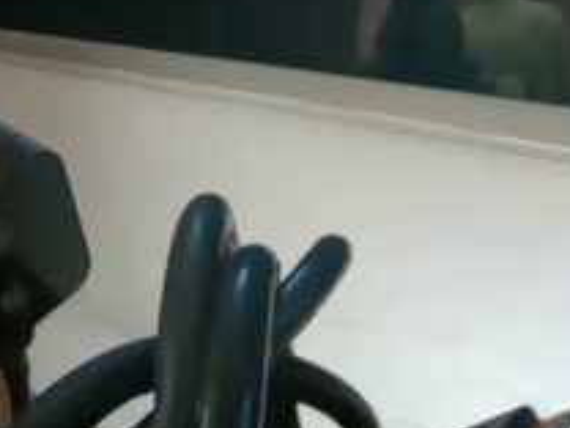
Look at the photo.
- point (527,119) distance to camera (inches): 24
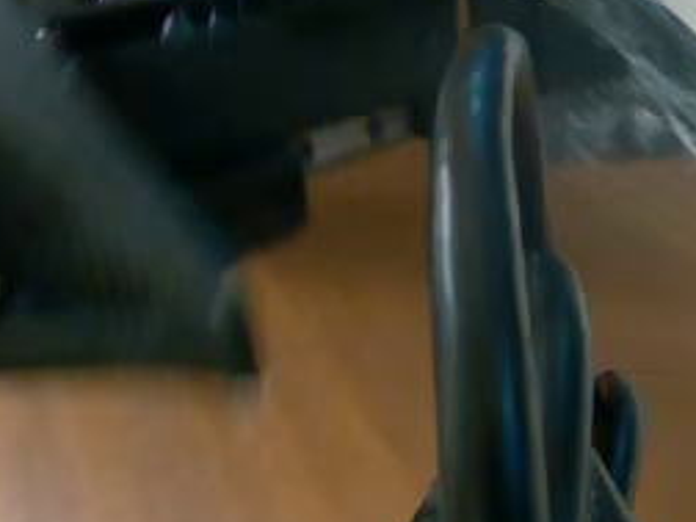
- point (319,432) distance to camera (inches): 24
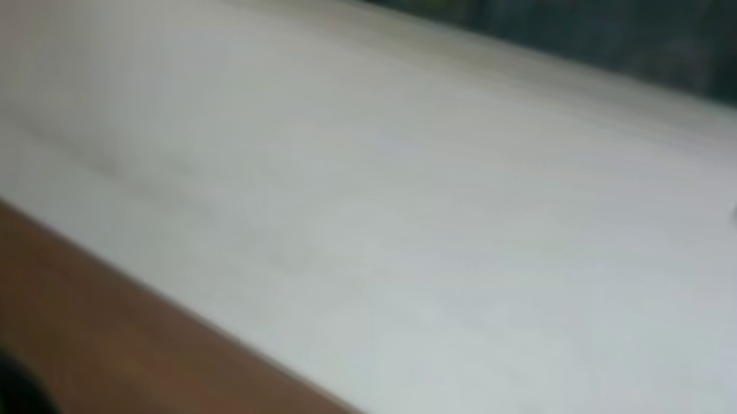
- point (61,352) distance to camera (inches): 25
